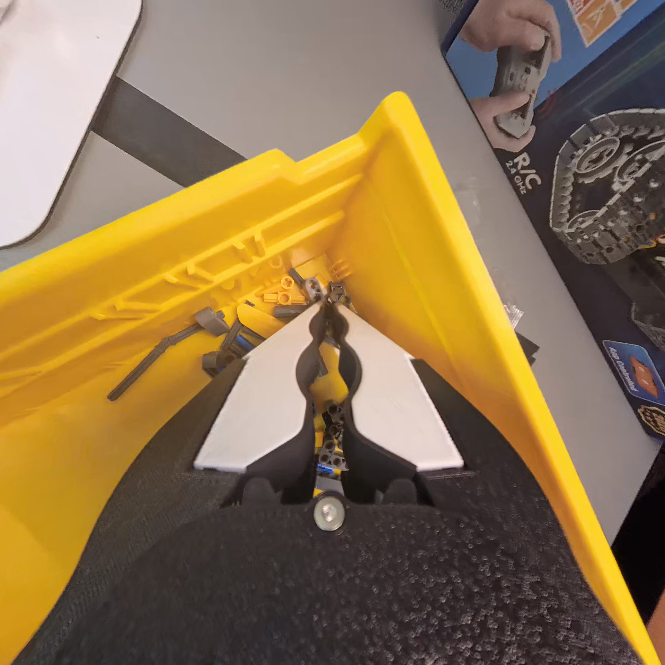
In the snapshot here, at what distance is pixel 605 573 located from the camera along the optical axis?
0.09 m

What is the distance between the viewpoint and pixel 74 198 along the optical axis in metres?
0.14

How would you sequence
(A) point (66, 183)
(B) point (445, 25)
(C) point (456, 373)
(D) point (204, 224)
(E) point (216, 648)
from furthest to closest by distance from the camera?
(B) point (445, 25), (A) point (66, 183), (C) point (456, 373), (D) point (204, 224), (E) point (216, 648)

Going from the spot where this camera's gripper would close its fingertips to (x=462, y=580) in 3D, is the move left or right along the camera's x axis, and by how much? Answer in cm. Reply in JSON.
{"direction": "right", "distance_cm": 2.0}

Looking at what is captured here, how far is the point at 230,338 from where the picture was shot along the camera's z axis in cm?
15.5

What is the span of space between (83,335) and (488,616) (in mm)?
126

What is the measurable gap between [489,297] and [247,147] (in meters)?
0.15

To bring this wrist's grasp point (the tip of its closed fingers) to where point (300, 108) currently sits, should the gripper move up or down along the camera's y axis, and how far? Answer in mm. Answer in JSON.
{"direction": "up", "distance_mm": 116}

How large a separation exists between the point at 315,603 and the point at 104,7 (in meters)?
0.25

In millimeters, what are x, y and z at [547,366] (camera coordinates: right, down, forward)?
(157, 25, 204)

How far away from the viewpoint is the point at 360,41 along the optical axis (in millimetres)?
165

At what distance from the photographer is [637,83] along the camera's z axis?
0.11 m

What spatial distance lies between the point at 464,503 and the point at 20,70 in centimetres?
24.8

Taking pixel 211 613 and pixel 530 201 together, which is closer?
pixel 211 613

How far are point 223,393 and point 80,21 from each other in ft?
0.65

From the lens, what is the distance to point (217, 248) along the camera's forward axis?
8.6cm

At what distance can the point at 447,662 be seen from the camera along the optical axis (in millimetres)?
37

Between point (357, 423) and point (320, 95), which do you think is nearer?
point (357, 423)

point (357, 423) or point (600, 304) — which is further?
point (600, 304)

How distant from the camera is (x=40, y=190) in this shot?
0.451 feet

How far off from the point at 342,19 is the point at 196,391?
9.10 inches

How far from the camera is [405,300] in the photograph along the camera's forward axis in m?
0.11

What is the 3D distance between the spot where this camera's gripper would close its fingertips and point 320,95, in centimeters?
12.5

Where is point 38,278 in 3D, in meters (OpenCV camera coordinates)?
(-0.062, -0.011, 0.058)

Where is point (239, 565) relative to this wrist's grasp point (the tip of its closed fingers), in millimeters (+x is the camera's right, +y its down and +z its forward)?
(-15, 52, -108)

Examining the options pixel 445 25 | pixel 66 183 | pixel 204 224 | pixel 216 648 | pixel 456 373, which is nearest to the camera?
pixel 216 648

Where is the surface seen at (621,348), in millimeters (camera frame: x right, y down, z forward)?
(200, 11, 193)
